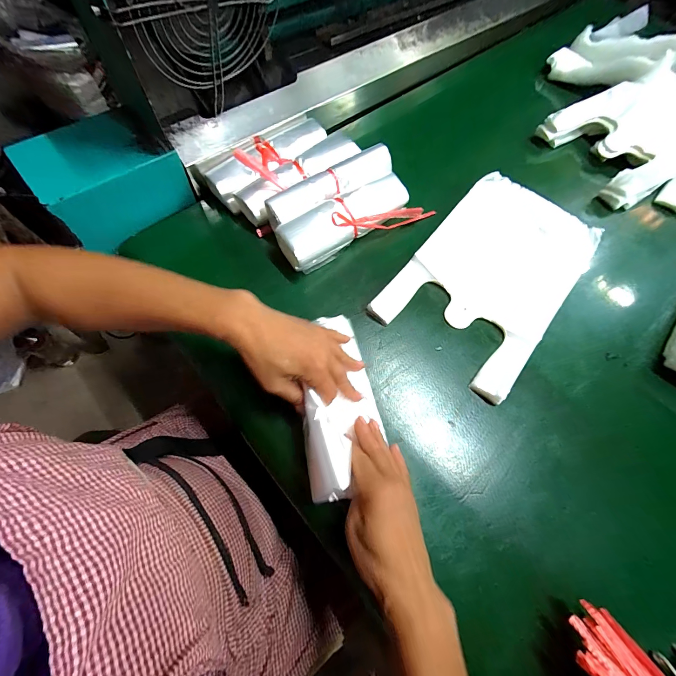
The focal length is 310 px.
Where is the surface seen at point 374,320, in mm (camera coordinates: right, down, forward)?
(49, -24, 414)

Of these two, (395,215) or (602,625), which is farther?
(395,215)

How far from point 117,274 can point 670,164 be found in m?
0.809

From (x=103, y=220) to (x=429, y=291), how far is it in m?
0.449

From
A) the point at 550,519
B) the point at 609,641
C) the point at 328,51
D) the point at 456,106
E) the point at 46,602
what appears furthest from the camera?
the point at 456,106

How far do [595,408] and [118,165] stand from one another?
665 mm

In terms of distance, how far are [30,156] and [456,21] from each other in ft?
2.492

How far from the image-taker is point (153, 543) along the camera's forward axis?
0.219 metres

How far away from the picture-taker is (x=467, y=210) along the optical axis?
18.44 inches

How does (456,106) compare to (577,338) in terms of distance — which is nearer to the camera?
(577,338)

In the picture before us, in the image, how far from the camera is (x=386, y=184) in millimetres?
464

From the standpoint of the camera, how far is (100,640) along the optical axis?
6.44 inches

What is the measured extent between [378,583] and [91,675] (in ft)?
0.563

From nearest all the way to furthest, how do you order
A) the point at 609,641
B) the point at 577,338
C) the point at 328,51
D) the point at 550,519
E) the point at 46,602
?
the point at 46,602 < the point at 609,641 < the point at 550,519 < the point at 577,338 < the point at 328,51

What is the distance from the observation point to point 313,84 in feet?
1.619

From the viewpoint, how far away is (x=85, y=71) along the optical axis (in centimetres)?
118.9

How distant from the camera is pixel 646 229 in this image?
0.500 m

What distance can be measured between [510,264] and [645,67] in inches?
19.57

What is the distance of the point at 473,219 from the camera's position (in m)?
0.466

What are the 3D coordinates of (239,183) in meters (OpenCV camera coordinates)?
(-0.151, -0.237, 0.477)

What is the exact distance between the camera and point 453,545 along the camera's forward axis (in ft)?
1.028

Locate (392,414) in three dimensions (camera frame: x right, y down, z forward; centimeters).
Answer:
(6.5, 9.1, 37.1)
